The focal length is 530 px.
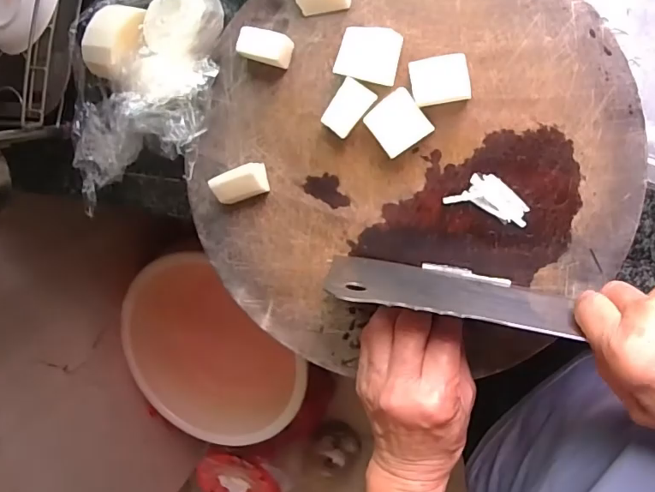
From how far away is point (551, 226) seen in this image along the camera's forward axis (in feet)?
1.03

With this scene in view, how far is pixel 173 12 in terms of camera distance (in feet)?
1.14

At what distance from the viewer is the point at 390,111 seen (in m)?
0.32

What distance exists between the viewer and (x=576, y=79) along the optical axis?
11.40 inches

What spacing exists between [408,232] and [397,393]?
107 millimetres

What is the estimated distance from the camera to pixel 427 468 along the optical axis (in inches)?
12.49

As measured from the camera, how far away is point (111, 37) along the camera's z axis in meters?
0.36

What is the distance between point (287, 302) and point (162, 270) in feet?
2.01

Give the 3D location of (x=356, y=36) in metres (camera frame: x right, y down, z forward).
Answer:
(0.013, -0.130, 0.311)

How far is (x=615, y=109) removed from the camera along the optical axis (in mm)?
287

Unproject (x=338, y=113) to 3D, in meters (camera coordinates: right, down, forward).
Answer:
(0.005, -0.082, 0.321)

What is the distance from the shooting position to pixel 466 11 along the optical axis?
30.0cm

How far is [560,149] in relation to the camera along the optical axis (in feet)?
0.99

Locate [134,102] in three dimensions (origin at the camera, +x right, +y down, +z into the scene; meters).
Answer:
(-0.136, -0.098, 0.337)
